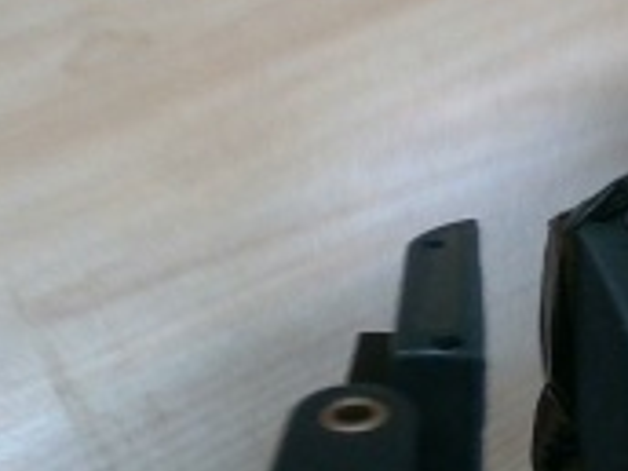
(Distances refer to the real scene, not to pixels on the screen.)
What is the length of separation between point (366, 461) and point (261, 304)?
0.353 ft

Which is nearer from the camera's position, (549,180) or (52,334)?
(52,334)

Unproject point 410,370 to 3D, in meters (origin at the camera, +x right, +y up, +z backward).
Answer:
(0.010, -0.014, -0.080)

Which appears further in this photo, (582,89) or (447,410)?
(582,89)

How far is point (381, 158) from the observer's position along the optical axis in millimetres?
191

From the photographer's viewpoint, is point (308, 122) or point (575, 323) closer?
point (575, 323)

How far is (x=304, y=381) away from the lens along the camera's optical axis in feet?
0.542

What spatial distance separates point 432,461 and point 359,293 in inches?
3.75

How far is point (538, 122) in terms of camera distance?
0.198 metres

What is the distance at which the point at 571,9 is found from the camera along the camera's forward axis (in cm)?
21.7

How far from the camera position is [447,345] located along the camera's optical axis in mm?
81

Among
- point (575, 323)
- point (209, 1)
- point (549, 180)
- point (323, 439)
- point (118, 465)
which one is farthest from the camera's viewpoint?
point (209, 1)

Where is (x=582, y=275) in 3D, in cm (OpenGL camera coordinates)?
(3.3, -0.5, -9.4)

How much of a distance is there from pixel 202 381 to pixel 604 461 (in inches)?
3.89

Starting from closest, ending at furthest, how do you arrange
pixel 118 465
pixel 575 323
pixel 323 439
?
pixel 323 439 → pixel 575 323 → pixel 118 465

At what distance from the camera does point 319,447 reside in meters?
0.069

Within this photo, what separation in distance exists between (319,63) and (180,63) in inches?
1.31

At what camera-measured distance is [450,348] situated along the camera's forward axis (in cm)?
8.0

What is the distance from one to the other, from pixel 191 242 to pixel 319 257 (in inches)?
1.09

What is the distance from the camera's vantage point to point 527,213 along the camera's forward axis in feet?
0.606

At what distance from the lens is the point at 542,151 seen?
0.193 metres

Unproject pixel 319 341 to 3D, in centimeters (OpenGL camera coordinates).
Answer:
(0.2, -2.2, -16.9)

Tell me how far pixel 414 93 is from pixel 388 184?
0.093ft
